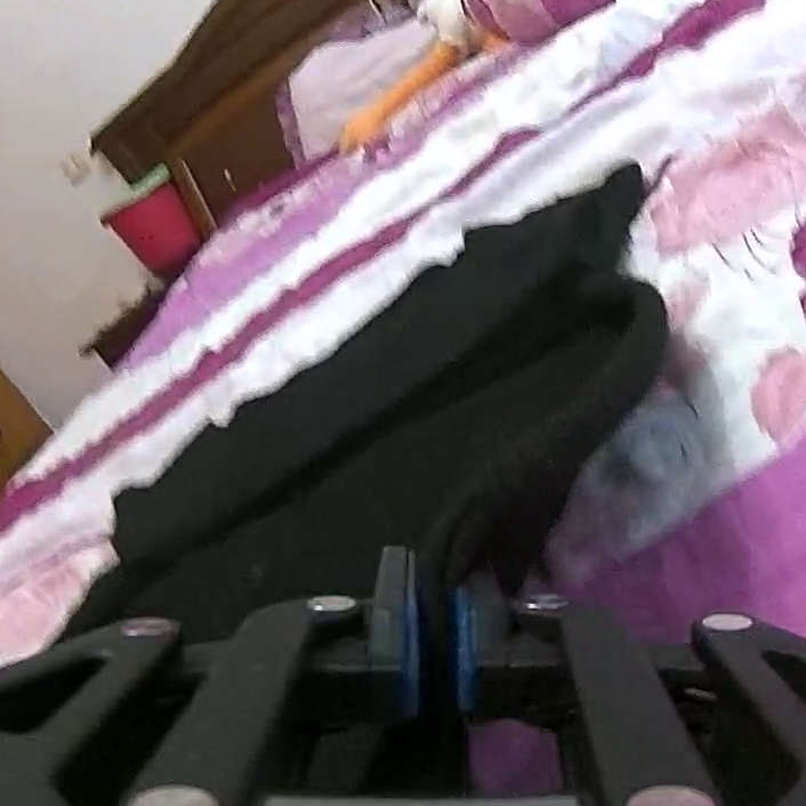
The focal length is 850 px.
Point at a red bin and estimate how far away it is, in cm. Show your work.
Position in the image: (154, 220)
Edges: (132, 252), (184, 204)
Apparent size = √((184 − 132)² + (252 − 204)²) = 71 px
Real size ≈ 20.4 cm
Depth = focal length × real size / apparent size = 850 × 20.4 / 71 = 244.2 cm
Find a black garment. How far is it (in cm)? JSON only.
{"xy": [445, 436], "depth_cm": 38.6}
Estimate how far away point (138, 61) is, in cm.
233.4
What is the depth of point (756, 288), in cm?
32.1
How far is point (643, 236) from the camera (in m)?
0.427
